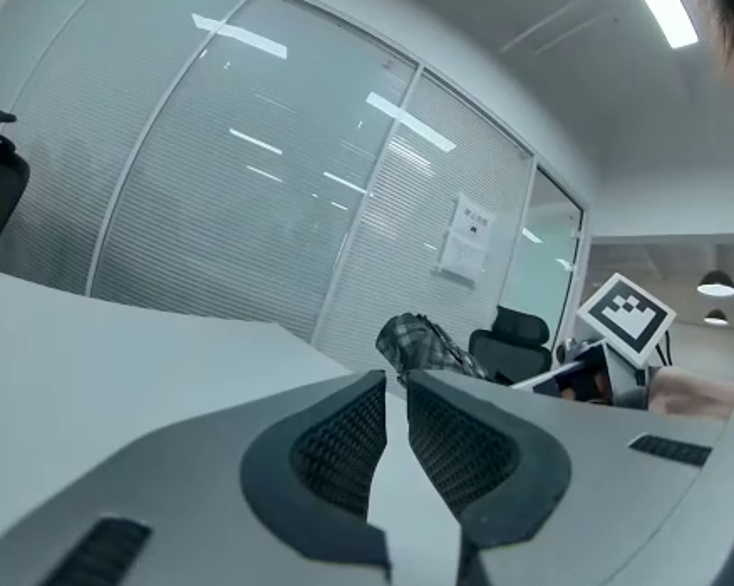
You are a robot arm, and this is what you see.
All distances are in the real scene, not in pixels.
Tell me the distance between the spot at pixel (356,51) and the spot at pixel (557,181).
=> Around 1819 millimetres, point to point.
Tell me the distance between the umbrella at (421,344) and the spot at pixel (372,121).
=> Around 1260 millimetres, point to point.
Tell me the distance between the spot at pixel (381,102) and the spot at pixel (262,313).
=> Around 1214 millimetres, point to point.
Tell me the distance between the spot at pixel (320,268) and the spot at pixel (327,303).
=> Around 167 millimetres, point to point.
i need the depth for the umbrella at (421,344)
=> 246 millimetres.
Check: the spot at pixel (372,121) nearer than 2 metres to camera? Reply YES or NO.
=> YES.
